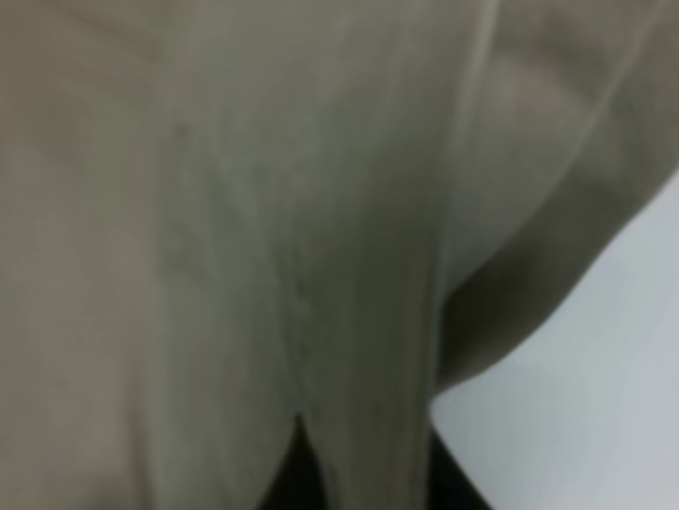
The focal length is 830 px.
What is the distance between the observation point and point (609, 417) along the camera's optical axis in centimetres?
40.1

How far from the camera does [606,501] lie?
0.412m

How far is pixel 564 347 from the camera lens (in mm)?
379

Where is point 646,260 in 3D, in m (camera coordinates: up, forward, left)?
(-0.003, 0.392, -0.142)

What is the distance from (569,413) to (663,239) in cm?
9.2

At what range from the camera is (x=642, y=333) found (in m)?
0.401

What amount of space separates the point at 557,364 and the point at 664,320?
0.216ft

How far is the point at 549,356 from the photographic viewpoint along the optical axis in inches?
14.79

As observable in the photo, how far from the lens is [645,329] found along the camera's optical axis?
0.401 meters

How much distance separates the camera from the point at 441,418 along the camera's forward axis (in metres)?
0.353

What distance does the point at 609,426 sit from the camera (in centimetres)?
40.3

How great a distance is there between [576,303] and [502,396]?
0.177 feet

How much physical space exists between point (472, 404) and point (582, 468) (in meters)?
0.079

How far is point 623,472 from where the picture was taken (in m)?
0.413

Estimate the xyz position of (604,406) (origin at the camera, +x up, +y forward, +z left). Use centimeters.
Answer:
(-7.1, 39.9, -12.5)

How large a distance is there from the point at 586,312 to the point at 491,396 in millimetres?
60

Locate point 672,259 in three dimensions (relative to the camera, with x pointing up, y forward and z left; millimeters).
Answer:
(-2, 400, -157)
